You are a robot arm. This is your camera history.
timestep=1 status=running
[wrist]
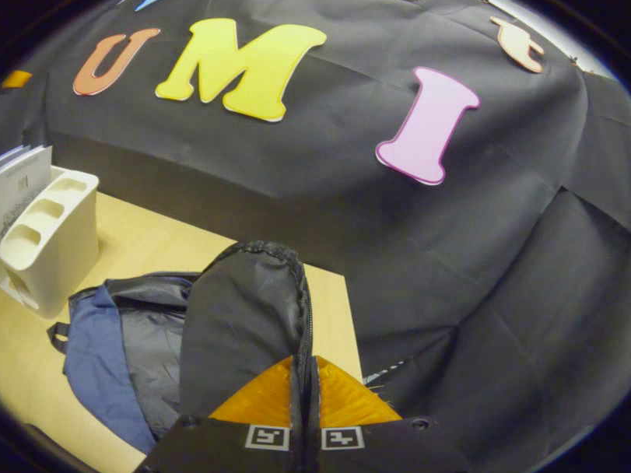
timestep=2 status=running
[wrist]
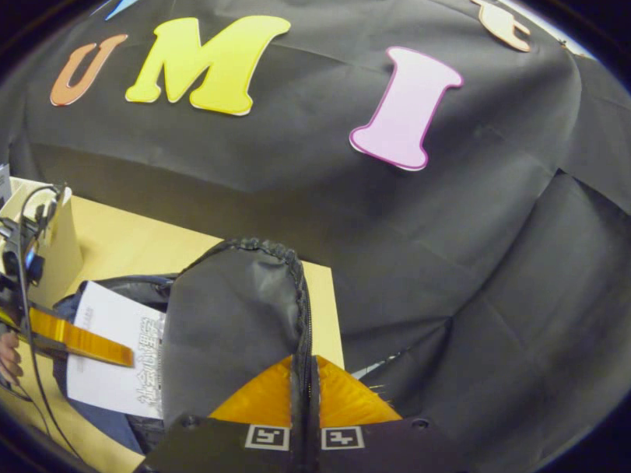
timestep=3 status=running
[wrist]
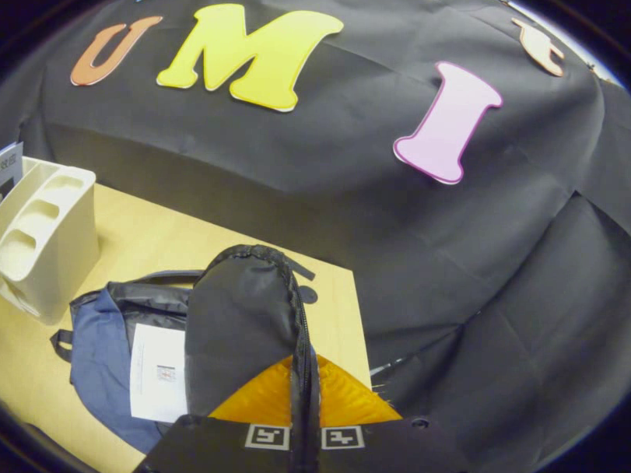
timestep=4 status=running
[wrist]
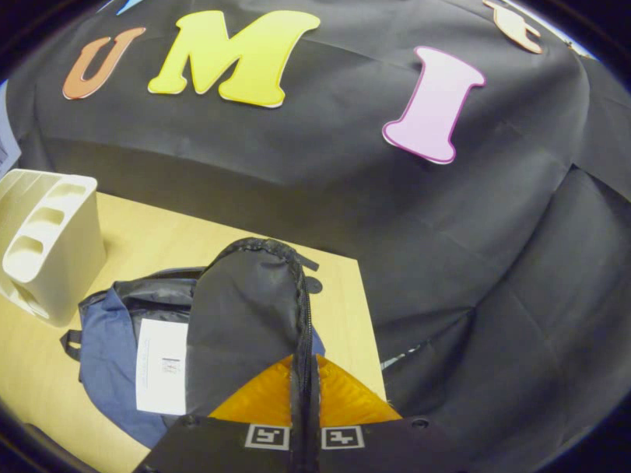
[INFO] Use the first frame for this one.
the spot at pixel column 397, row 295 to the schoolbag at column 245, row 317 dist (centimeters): 65.2
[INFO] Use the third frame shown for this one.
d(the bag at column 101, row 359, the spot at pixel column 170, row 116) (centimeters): 58.4
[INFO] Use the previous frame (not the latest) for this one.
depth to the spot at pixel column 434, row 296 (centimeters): 69.4
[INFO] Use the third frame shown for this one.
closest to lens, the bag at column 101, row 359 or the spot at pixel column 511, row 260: bag at column 101, row 359
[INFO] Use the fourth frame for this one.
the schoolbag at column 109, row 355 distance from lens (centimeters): 24.8
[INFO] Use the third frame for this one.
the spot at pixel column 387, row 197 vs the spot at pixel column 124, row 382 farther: spot at pixel column 387, row 197
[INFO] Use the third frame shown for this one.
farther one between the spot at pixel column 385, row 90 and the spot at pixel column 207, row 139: spot at pixel column 207, row 139
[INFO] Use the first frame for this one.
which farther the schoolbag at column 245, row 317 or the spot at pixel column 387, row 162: spot at pixel column 387, row 162
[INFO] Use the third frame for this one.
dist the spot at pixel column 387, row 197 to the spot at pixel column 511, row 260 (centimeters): 43.9
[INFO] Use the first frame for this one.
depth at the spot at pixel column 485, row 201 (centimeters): 56.1
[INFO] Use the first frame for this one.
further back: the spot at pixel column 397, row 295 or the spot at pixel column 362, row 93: spot at pixel column 397, row 295
